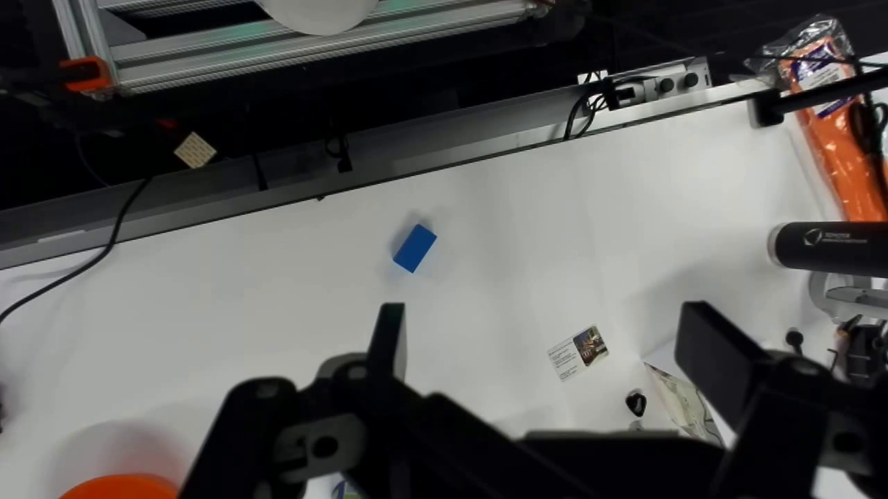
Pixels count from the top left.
Q: How far from the camera would you say the blue block is?
A: Along the camera's viewing axis, the blue block is 68.3 centimetres out.
Q: Quick check: width of the card at (581,351)?
A: The width of the card at (581,351) is 5.3 centimetres.
Q: From the blue block at (414,248), how far is the card at (581,351)?
A: distance from the blue block at (414,248) to the card at (581,351) is roughly 29.1 centimetres
